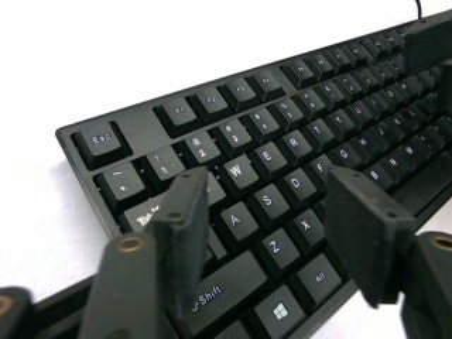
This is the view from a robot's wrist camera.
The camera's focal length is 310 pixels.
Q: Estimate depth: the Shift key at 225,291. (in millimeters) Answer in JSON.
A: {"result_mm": 118}
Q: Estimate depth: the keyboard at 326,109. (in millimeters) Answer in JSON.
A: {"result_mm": 181}
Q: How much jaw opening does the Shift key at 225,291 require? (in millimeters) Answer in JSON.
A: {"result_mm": 15}
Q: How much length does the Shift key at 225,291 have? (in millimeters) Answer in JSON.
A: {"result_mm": 35}
